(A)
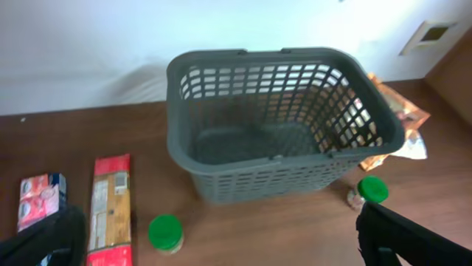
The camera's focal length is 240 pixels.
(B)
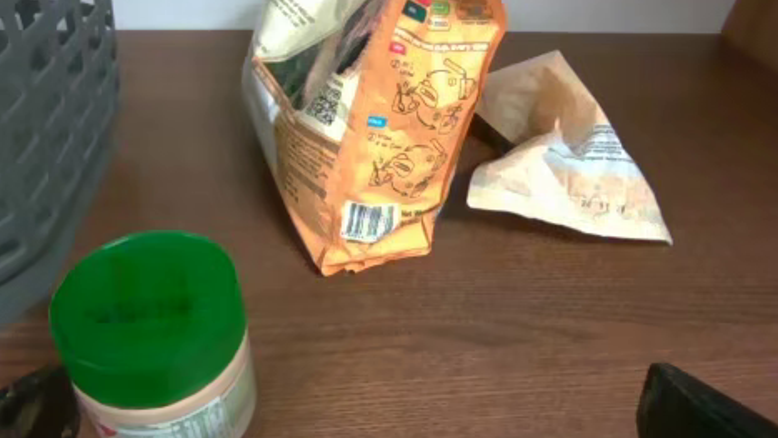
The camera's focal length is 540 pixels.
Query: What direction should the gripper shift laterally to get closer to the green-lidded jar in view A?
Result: Left.
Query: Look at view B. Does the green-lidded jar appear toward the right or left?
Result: Left.
